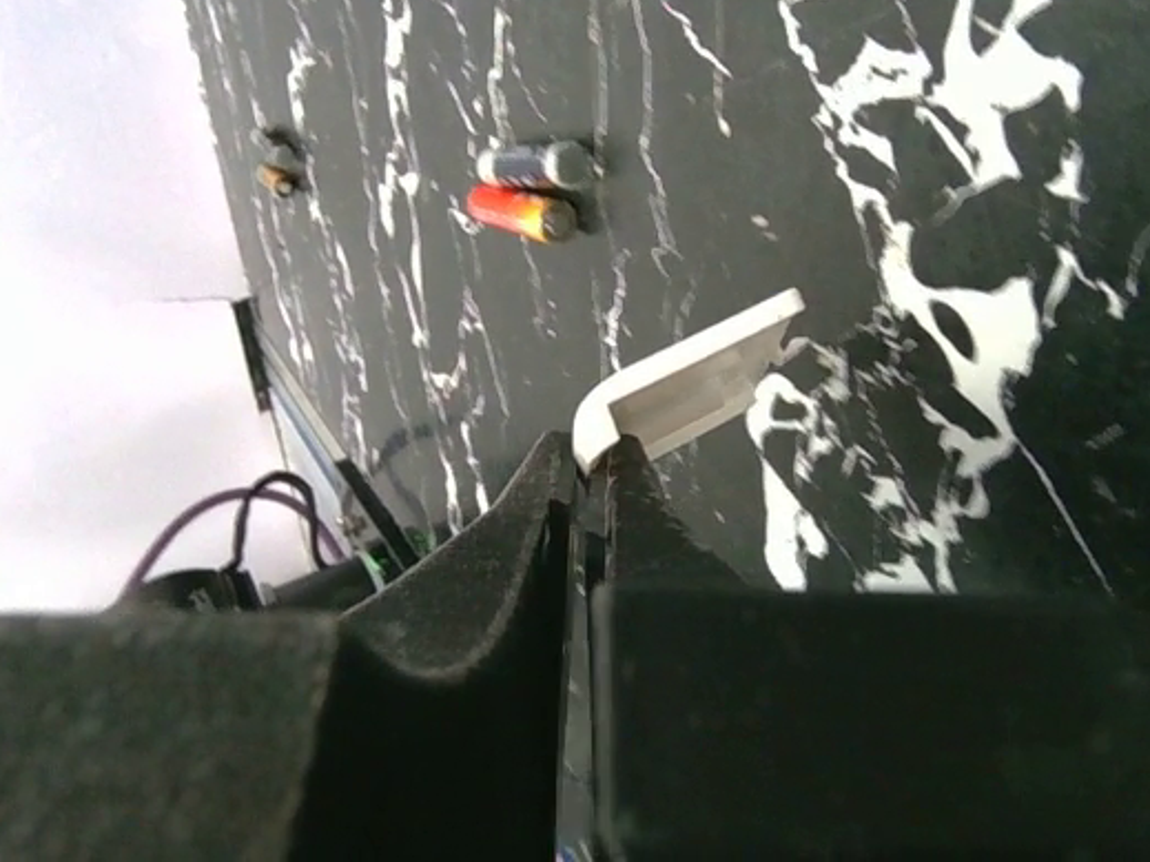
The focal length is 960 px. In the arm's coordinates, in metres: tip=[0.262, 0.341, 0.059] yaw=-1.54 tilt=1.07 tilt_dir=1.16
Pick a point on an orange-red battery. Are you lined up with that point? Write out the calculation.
Orange-red battery: pixel (528, 213)
Spot straight below the gripper: (801, 379)
Offset right in the picture ≈ -0.085 m
Offset up in the picture ≈ 0.006 m
Picture right, in the arm's axes = (cos(yaw), sin(yaw)) = (cos(-1.54), sin(-1.54)) = (0.031, -1.000)
Picture up, in the arm's axes = (-sin(yaw), cos(yaw)) = (1.000, 0.031)
Move = offset right × picture right + offset up × picture up = -0.085 × (0.031, -1.000) + 0.006 × (1.000, 0.031) = (0.003, 0.085) m
Target = tip + move = (0.262, 0.341) + (0.003, 0.085) = (0.265, 0.426) m
Distance to move = √(0.003² + 0.085²) = 0.085 m
Lined up (within 0.02 m)? 0.085 ≥ 0.02, so no
